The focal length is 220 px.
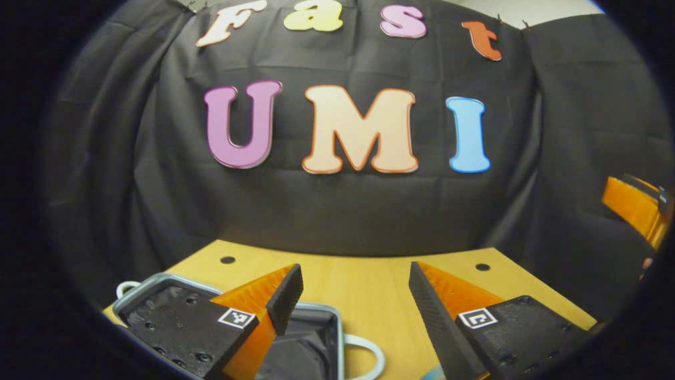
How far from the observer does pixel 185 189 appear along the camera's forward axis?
2.339ft

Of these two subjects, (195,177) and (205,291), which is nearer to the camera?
(205,291)

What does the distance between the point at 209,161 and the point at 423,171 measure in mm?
747

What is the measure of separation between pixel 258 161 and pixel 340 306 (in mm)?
540

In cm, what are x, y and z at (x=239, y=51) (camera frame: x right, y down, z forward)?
(-39.9, -58.9, 59.2)

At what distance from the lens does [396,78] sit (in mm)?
602

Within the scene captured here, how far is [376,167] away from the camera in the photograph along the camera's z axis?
65.6cm

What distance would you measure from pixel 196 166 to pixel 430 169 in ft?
2.764

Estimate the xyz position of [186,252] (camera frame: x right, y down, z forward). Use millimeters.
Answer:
(-751, 366, 822)

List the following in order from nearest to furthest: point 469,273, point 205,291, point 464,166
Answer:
1. point 205,291
2. point 469,273
3. point 464,166

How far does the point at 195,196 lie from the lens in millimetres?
720

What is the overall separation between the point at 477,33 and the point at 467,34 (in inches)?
3.11

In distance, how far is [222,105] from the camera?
0.611m

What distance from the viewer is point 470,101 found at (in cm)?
58.8

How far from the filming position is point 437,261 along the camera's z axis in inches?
24.45

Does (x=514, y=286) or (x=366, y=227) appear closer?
(x=514, y=286)

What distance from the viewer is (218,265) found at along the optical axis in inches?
22.84
